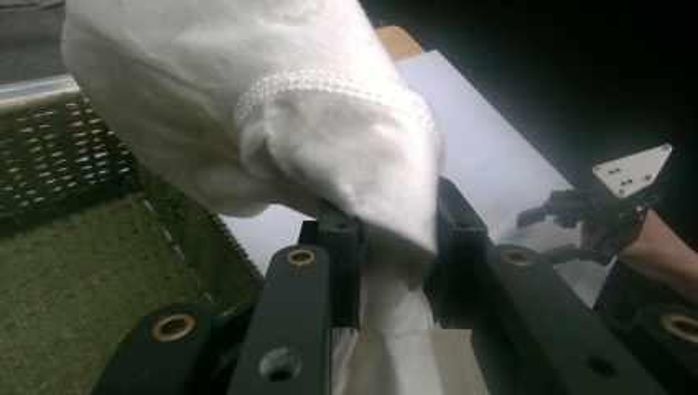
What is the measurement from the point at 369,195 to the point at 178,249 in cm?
29.3

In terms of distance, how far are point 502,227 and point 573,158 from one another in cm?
26.7

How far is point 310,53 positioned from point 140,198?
31.2 centimetres

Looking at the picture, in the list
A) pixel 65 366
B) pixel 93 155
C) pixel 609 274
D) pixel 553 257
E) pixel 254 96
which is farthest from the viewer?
pixel 609 274

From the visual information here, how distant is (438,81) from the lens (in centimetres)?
66.2

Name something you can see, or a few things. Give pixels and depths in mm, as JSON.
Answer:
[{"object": "cloth", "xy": [272, 124], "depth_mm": 91}]

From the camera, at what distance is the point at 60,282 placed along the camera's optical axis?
0.914 feet

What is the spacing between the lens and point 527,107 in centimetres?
69.6

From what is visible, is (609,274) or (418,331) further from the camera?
(609,274)

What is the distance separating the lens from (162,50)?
0.314 feet

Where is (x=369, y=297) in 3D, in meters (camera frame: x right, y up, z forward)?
(0.005, -0.026, 0.095)

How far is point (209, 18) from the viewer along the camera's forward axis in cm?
9.3

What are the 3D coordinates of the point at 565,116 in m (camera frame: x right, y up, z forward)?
(0.414, 0.156, 0.679)

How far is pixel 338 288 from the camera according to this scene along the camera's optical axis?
8.2 cm

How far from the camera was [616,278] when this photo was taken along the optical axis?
563 millimetres

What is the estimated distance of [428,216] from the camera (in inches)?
3.38

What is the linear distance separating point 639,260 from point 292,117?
1.709 ft

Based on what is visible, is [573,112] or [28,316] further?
[573,112]
